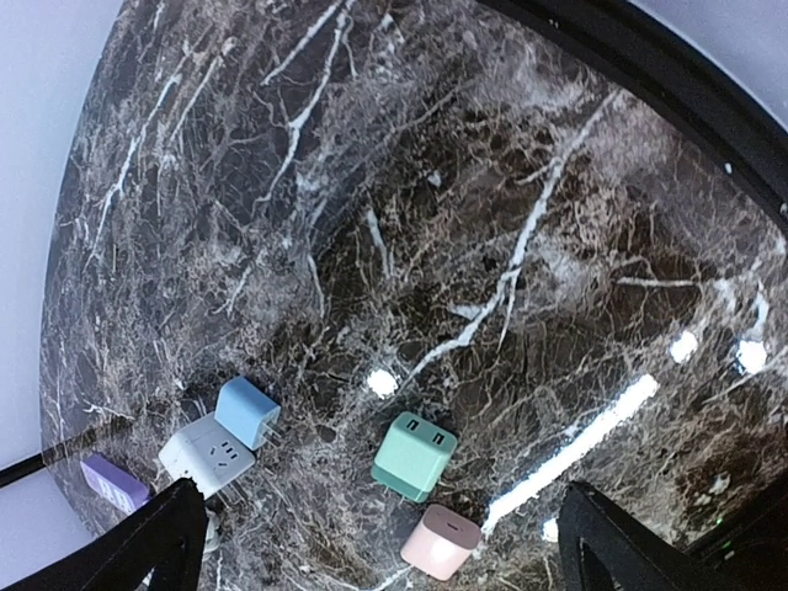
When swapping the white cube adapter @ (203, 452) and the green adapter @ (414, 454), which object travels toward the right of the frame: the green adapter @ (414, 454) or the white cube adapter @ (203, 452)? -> the white cube adapter
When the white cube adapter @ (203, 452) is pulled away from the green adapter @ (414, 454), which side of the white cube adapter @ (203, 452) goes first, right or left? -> left
